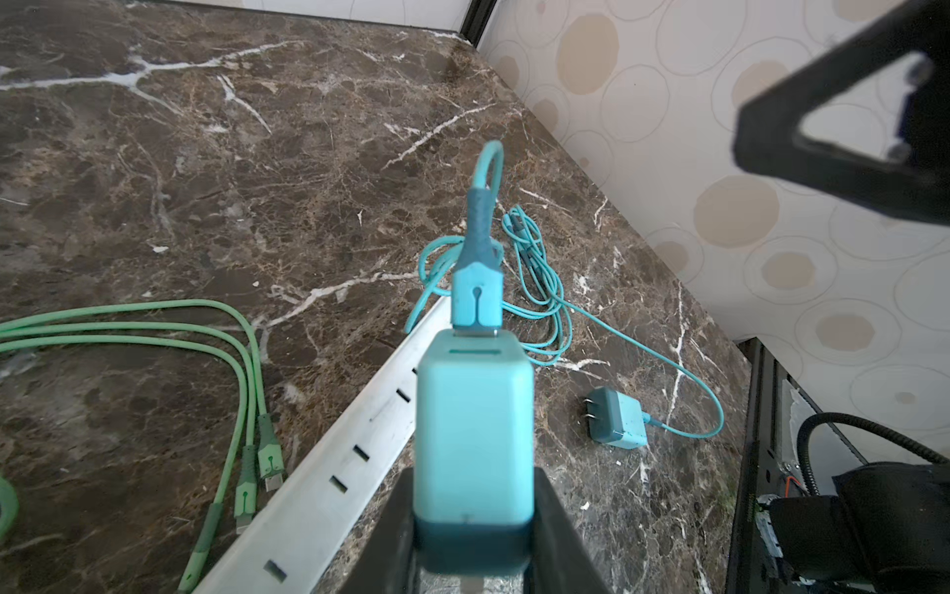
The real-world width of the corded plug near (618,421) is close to 5 cm.
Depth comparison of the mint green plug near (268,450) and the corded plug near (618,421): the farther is the corded plug.
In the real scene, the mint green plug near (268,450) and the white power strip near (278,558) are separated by 8 cm, point to point.
